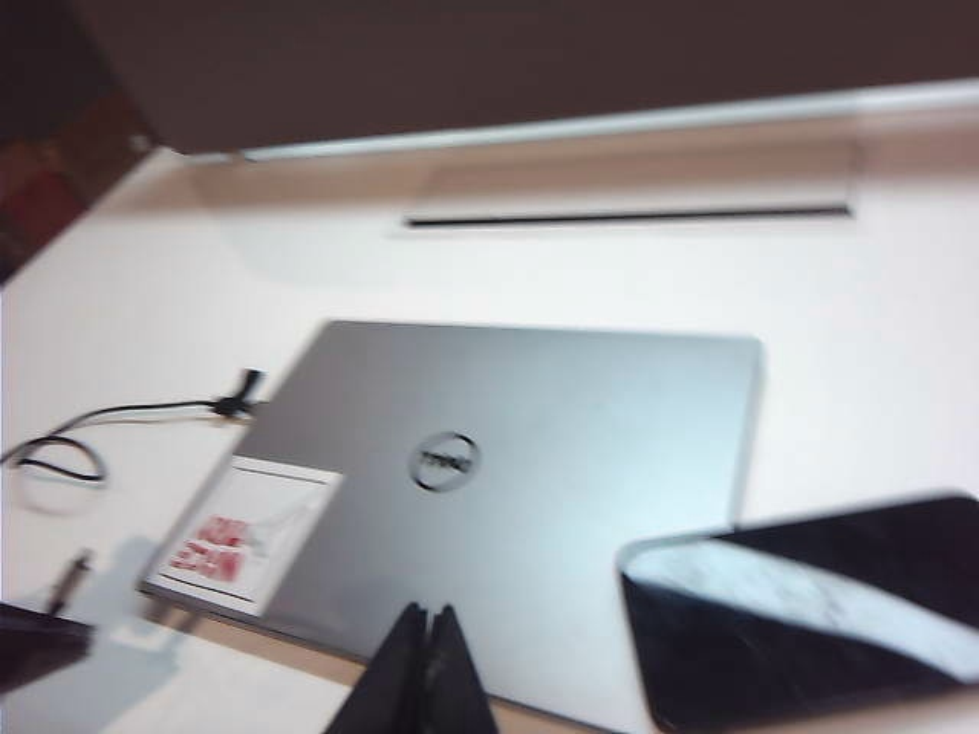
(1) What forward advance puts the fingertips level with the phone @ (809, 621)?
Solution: About 13.5 cm
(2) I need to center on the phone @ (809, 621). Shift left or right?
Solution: Right
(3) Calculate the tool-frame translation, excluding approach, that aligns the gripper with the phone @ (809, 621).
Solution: Right by 13.7 cm, then down by 16.4 cm
